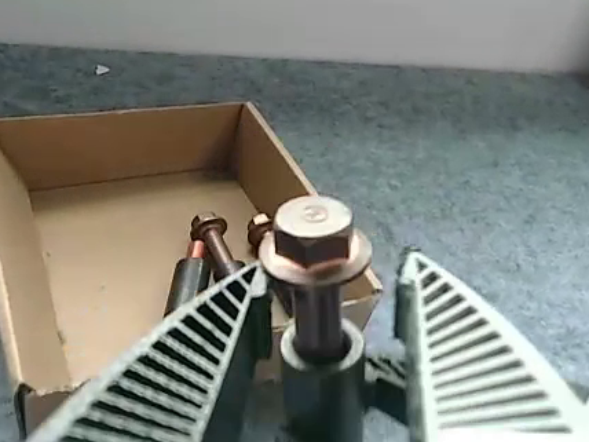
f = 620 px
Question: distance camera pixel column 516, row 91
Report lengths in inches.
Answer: 23 inches

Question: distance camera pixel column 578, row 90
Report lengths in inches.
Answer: 24 inches

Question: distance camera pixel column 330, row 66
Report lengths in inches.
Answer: 21 inches

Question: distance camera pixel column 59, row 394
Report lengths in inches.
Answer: 9 inches

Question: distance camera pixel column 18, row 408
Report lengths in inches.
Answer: 9 inches

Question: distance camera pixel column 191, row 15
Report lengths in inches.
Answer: 18 inches

